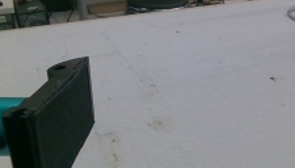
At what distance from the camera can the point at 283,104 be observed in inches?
9.10

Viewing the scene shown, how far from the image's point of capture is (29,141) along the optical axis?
6.7 cm

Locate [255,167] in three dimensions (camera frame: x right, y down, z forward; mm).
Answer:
(67, 52, 176)

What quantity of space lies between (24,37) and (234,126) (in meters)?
0.300

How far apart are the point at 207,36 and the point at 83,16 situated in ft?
5.253

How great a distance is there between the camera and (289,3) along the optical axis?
0.506 m

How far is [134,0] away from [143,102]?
124.1cm

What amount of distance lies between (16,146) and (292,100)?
227 millimetres

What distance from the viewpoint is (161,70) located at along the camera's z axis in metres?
0.292

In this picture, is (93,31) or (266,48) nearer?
(266,48)

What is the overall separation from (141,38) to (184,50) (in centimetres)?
6.5

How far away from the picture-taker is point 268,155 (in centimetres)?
18.4

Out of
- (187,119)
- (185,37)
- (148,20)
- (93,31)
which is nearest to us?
(187,119)

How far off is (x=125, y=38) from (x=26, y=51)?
11.6 cm

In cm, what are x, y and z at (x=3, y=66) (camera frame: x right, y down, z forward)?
(-15.1, -1.9, 31.3)

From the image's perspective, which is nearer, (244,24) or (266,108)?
(266,108)

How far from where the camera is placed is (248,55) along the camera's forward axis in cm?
31.3

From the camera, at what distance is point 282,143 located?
19.2cm

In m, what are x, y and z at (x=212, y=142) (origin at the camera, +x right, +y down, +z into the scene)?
(0.046, 0.040, 0.197)

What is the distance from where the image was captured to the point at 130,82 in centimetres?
27.3

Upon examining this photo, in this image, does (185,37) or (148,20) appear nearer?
(185,37)

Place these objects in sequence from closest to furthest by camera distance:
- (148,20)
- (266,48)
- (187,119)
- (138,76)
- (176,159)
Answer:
1. (176,159)
2. (187,119)
3. (138,76)
4. (266,48)
5. (148,20)

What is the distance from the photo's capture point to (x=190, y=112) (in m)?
0.228
